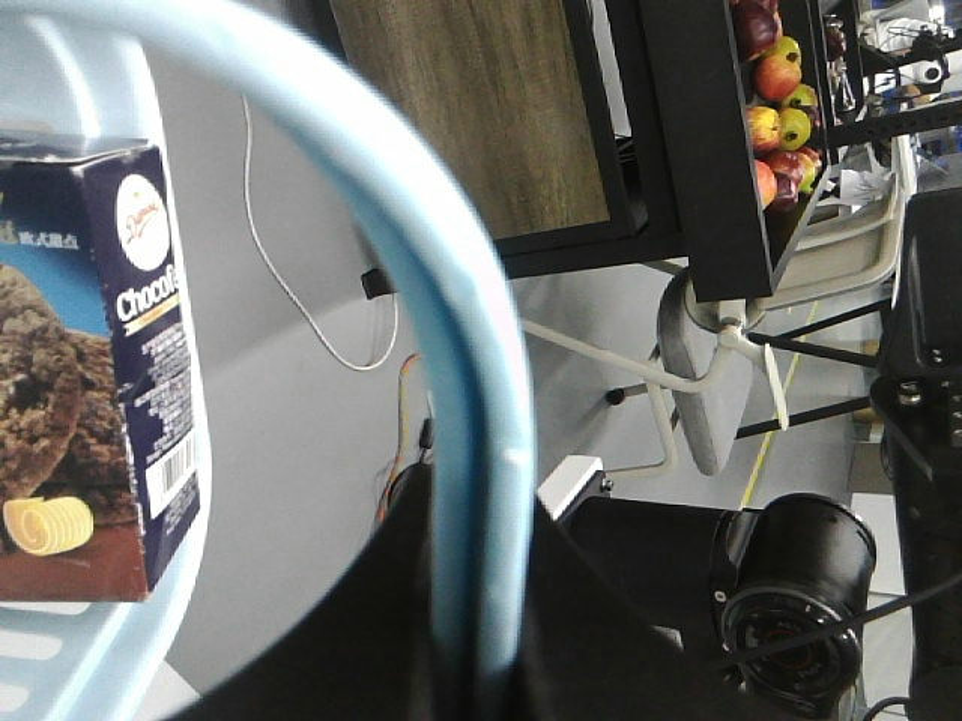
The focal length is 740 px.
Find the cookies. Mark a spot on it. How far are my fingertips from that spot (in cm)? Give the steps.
Where the fingertips would meet: pixel (464, 512), depth ~ 12.0 cm
Cookies: pixel (113, 362), depth ~ 18.6 cm
Forward = object depth - fingertip depth = 18.6 - 12.0 = 6.6 cm
Right of the fingertips ~ -8.8 cm
Down from the fingertips ~ -2.1 cm
Total distance = sqrt(forward**2 + right**2 + down**2) = sqrt(6.6**2 + (-8.8)**2 + (-2.1)**2) = 11.2 cm
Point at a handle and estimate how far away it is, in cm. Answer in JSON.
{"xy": [453, 346], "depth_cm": 7.6}
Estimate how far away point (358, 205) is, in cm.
7.3
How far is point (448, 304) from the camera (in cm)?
7.5
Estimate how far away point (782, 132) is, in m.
1.342
